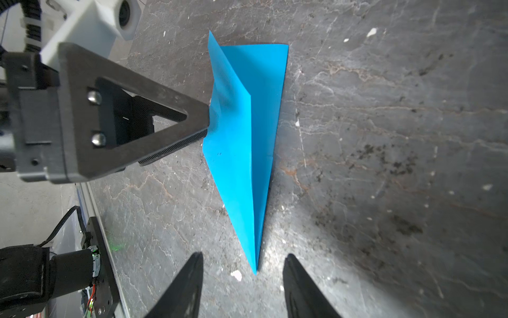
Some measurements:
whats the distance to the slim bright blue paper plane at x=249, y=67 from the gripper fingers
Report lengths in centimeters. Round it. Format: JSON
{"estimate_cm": 16}

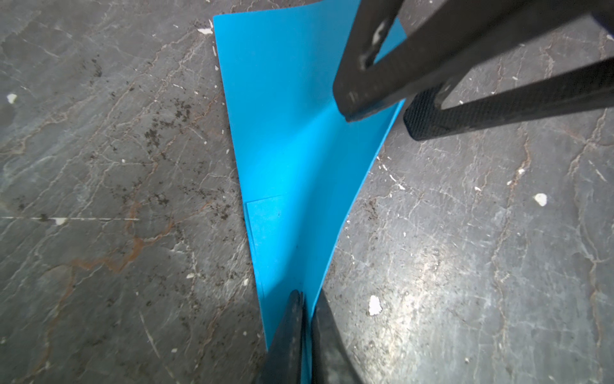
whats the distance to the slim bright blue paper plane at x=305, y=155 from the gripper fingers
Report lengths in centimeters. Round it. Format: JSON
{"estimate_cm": 7}

